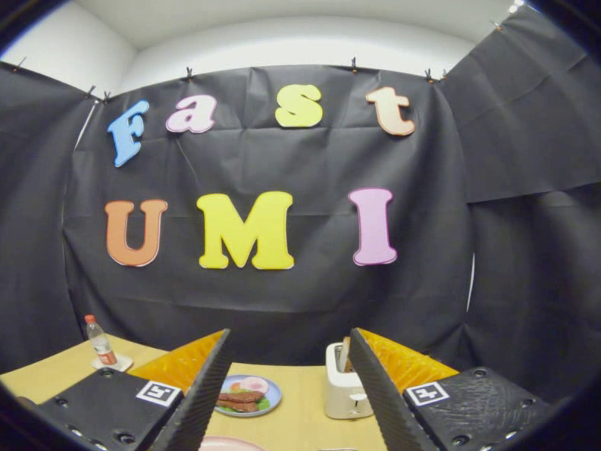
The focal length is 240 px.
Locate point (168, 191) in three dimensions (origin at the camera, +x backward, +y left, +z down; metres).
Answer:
(-0.832, 0.505, -0.151)

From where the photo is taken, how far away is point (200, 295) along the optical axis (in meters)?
0.781

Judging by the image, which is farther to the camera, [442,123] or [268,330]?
[442,123]

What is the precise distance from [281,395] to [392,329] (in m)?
0.499

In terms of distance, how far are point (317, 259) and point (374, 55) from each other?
127.7 centimetres

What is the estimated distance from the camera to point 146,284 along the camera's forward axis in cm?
76.4

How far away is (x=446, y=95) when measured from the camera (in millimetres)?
852

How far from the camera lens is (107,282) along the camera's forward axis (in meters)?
0.738

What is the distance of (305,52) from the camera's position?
3.254ft

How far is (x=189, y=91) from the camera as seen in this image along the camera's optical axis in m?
0.919

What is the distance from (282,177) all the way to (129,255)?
68.9 cm

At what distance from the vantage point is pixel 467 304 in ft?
2.384

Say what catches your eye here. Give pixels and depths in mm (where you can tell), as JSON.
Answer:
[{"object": "wooden table", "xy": [292, 424]}, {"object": "blue plate", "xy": [273, 396], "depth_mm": 469}, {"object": "white toaster", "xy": [342, 393], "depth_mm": 347}, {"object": "small bottle", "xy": [98, 340]}]

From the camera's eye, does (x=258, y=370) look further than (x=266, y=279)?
No

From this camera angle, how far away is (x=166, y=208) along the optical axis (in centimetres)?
82.0

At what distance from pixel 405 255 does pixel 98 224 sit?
1.242 m

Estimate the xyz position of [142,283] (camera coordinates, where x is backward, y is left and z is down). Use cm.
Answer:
(-76.3, 60.3, 25.0)

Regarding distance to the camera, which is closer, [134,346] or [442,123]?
[134,346]
